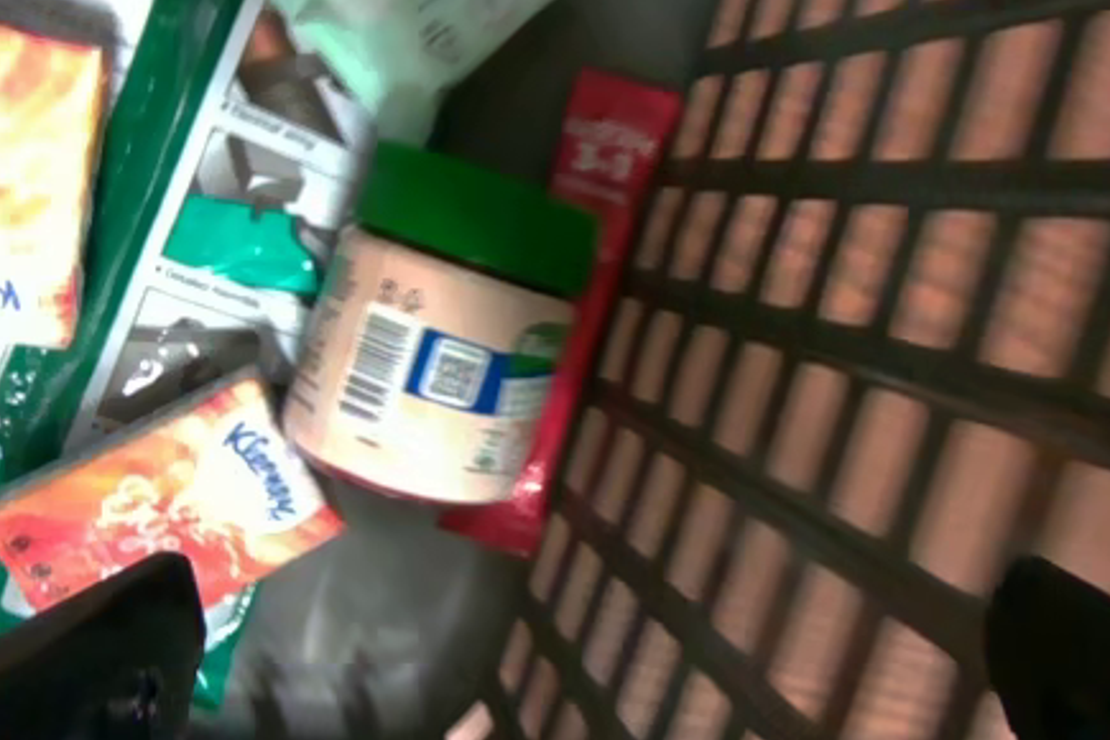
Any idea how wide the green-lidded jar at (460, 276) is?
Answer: 6.2 centimeters
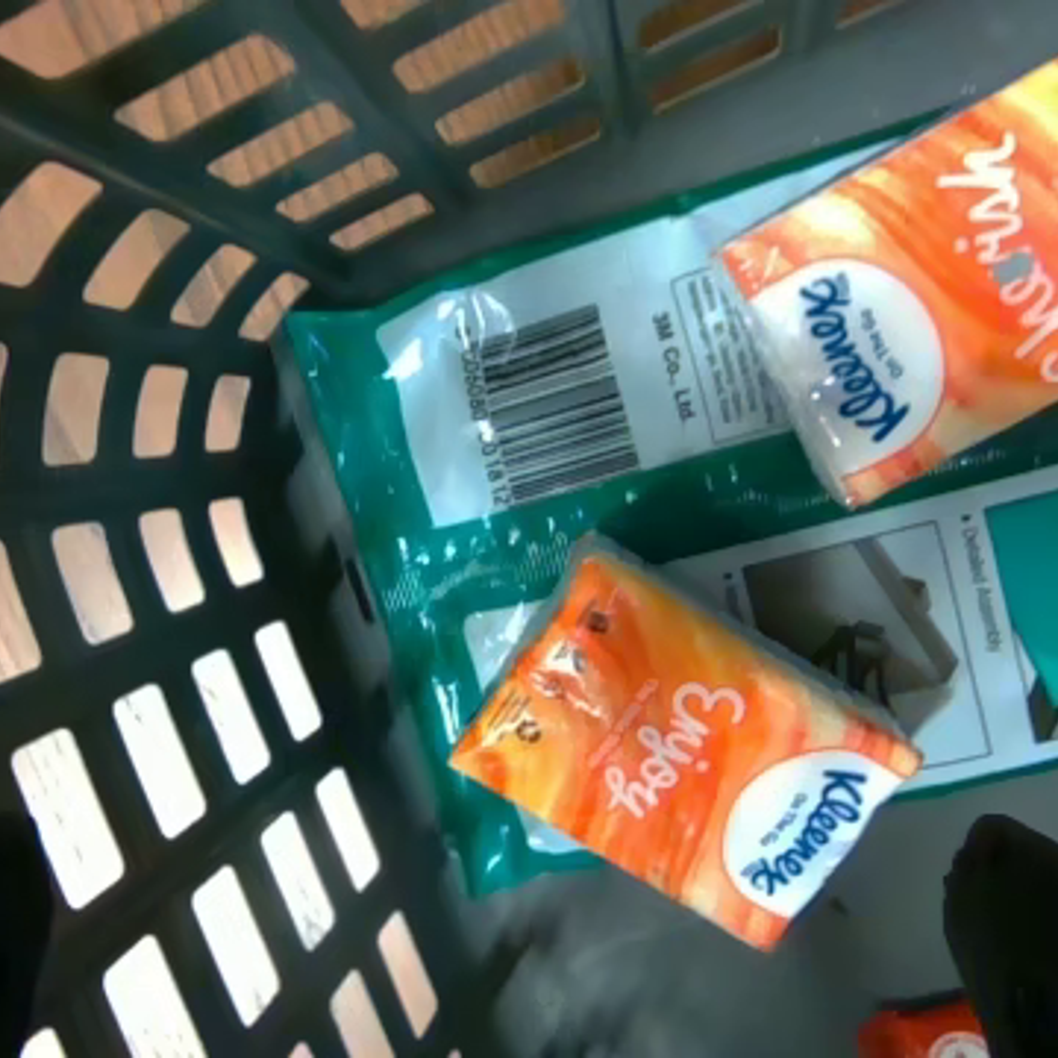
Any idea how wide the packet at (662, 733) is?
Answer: 7.1 centimeters
